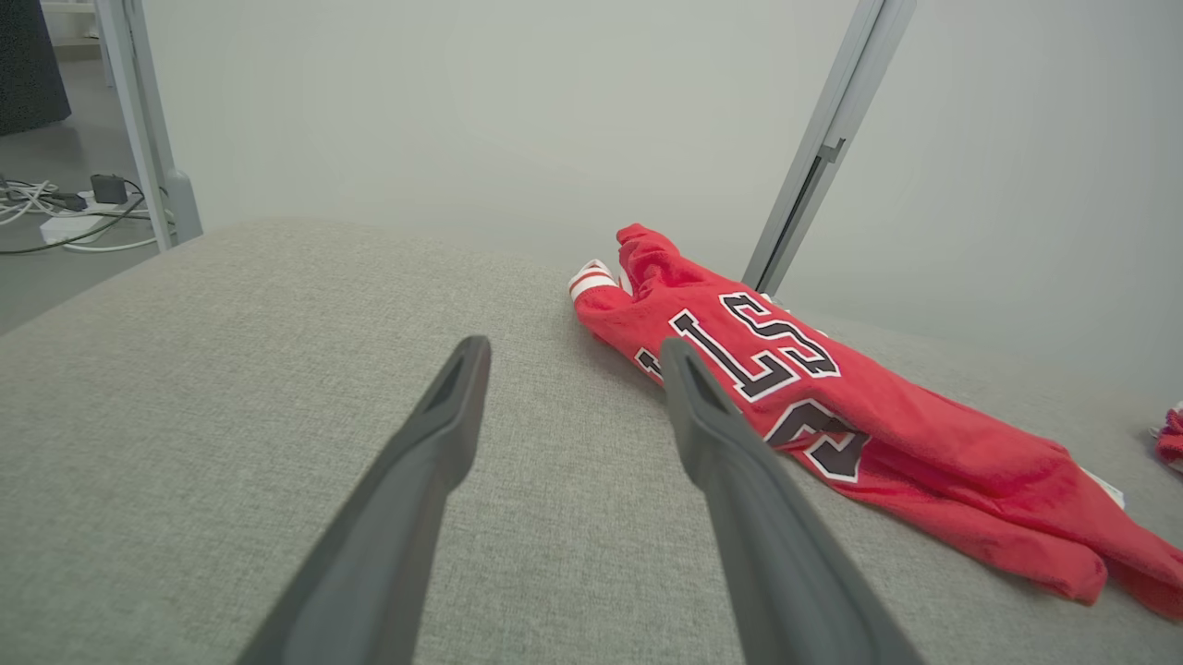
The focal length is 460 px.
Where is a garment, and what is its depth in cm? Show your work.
Location: (918, 455)
Edges: (851, 498), (911, 383)
Apparent size = √((911 - 851)² + (498 - 383)²) = 130 px
Physical size ≈ 7.1 cm
Depth = focal length · physical size / apparent size = 460 · 7.1 / 130 = 25.1 cm
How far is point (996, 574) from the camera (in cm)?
21.5
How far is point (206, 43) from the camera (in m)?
0.632
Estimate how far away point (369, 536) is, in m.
0.060
